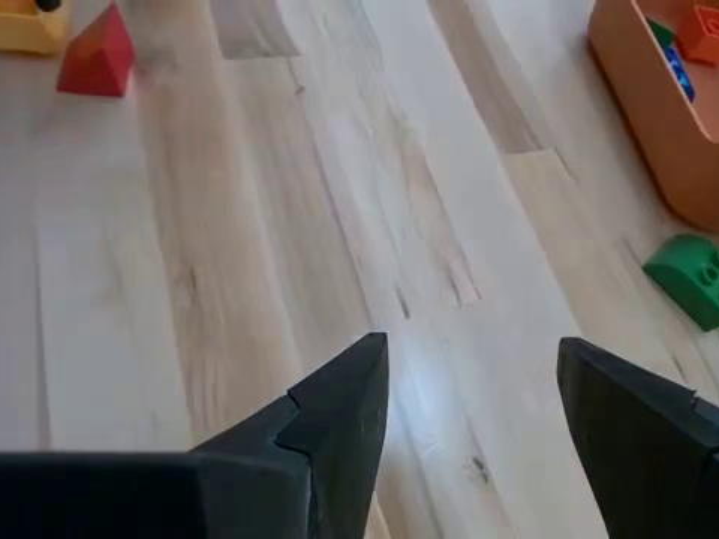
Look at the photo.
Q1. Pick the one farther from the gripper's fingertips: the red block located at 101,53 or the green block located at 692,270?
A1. red block

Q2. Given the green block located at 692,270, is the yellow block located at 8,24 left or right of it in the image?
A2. left

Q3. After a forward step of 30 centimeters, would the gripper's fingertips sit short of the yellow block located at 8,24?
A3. No

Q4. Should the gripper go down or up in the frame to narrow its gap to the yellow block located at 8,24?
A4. up

